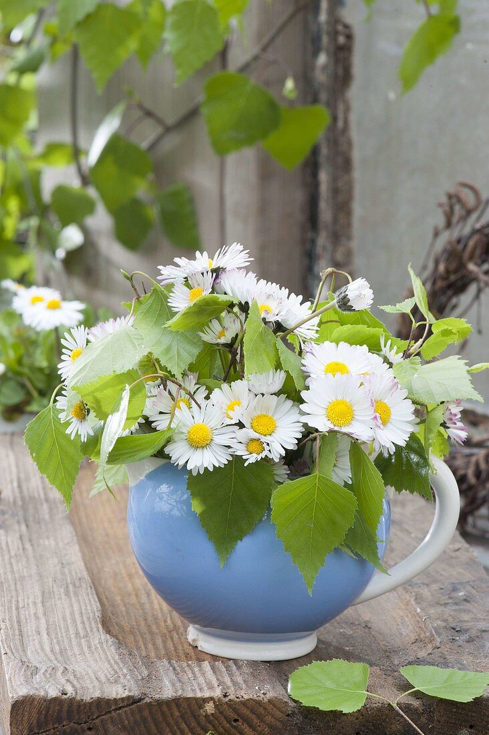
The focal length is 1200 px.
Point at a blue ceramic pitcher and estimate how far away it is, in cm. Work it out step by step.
Location: (256, 568)
Endpoints: (136, 557), (427, 566)
Span in pixels = √((427 − 136)² + (566 − 557)²) = 291 px
Physical span ≈ 11.9 cm
Depth = focal length × physical span / span in pixels = 1200 × 11.9 / 291 = 49.1 cm
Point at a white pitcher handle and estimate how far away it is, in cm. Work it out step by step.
Location: (429, 542)
Endpoints: (357, 603), (457, 484)
Span in pixels = √((457 − 357)² + (603 − 484)²) = 155 px
Physical span ≈ 6.6 cm
Depth = focal length × physical span / span in pixels = 1200 × 6.6 / 155 = 51.1 cm
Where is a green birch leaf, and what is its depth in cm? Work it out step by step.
Location: (311, 520)
Endpoints: (309, 593), (316, 472)
Span in pixels = √((316 − 309)² + (593 − 472)²) = 121 px
Physical span ≈ 4.6 cm
Depth = focal length × physical span / span in pixels = 1200 × 4.6 / 121 = 45.6 cm
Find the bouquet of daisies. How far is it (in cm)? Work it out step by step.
Location: (261, 401)
Endpoints: (59, 387), (459, 419)
Span in pixels = √((459 − 59)² + (419 − 387)²) = 401 px
Physical span ≈ 16.0 cm
Depth = focal length × physical span / span in pixels = 1200 × 16.0 / 401 = 47.9 cm
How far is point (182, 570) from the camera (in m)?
0.488
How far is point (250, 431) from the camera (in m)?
0.463
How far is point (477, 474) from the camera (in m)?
0.751
